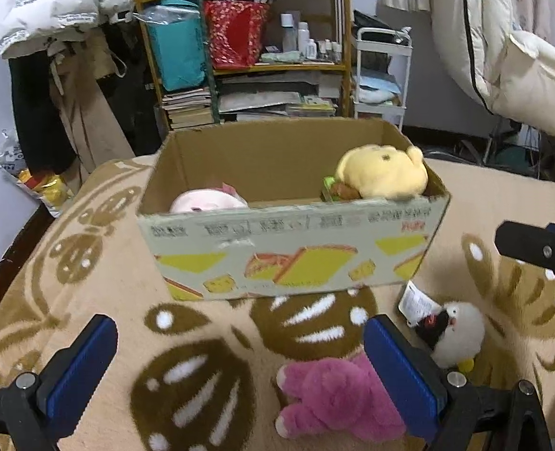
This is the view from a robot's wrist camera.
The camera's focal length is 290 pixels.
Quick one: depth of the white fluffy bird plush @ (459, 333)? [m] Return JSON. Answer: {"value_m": 0.202}
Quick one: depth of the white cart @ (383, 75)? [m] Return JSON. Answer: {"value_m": 1.007}
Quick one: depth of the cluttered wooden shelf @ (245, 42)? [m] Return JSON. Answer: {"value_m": 0.829}
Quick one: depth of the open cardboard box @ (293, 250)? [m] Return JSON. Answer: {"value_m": 0.225}
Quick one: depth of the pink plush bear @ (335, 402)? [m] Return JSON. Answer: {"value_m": 0.172}
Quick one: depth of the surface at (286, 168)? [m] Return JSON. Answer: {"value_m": 0.338}
